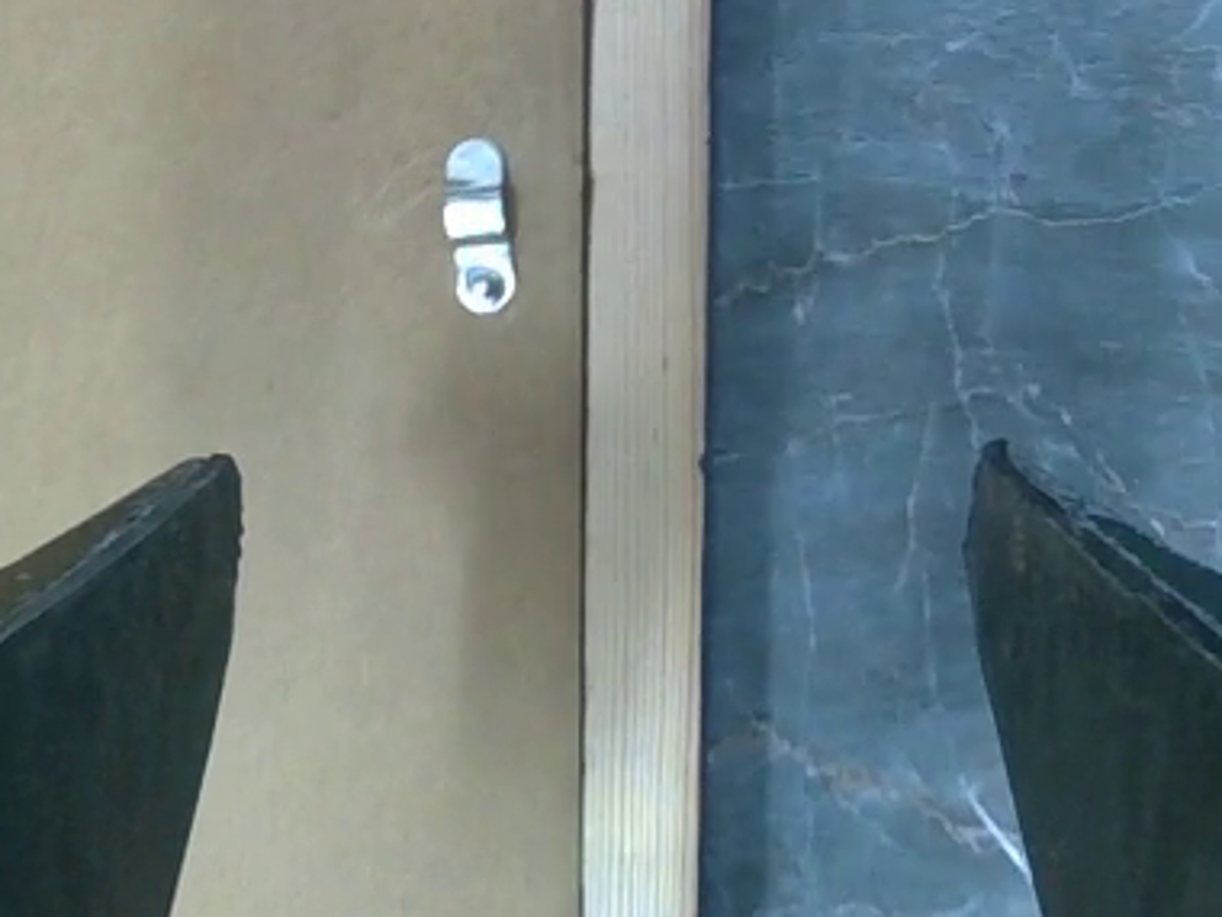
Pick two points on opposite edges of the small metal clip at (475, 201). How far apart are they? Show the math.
True size: about 2.4 cm
Opposite edges: (470, 139), (484, 312)
Apparent size = sqrt((484 - 470)^2 + (312 - 139)^2) = 174 px
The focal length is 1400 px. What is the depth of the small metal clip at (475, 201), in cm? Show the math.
Depth = focal length * true size / apparent size = 1400 * 2.4 / 174 = 19.3 cm
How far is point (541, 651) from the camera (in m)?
0.20
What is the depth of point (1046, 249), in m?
0.19
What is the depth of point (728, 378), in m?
0.19
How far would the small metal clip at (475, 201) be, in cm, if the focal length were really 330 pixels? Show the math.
Depth = focal length * true size / apparent size = 330 * 2.4 / 174 = 4.6 cm
